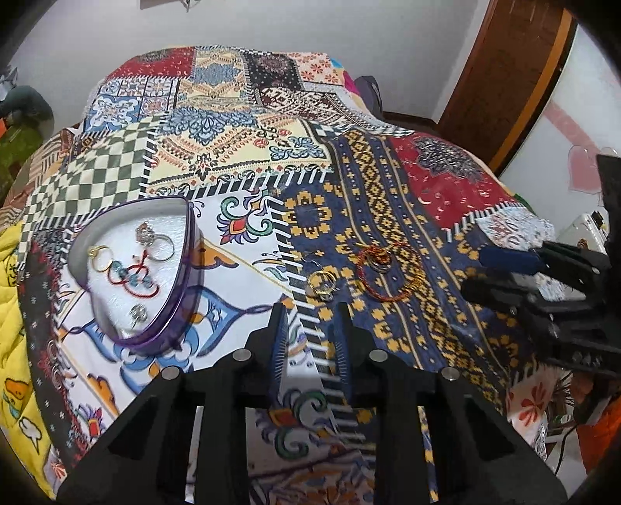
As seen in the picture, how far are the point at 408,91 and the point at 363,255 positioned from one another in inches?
77.63

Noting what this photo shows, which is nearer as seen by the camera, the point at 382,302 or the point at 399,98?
the point at 382,302

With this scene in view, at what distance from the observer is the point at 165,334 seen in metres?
0.11

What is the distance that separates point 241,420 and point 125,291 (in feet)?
0.35

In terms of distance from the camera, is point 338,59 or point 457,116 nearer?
point 338,59

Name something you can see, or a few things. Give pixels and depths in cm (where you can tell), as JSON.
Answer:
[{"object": "purple heart-shaped tin", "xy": [177, 307], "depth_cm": 11.2}, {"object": "red-and-gold cord bracelet", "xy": [388, 278]}, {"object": "red bead bracelet", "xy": [132, 278]}]

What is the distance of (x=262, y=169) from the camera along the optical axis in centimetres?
19.0

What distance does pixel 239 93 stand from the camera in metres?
0.44

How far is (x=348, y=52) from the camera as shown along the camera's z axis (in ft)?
3.67

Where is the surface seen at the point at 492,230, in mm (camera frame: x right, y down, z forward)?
(175, -20, 182)

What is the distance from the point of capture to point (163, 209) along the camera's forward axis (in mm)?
136

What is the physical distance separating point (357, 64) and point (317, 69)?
102.4cm

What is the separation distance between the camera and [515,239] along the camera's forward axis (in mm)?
167

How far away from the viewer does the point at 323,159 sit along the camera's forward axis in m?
0.21

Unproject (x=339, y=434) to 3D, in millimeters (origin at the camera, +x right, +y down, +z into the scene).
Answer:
(16, 102, 103)

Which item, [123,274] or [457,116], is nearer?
[123,274]

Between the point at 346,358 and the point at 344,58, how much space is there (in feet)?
5.52

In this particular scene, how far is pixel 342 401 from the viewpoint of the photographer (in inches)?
4.68
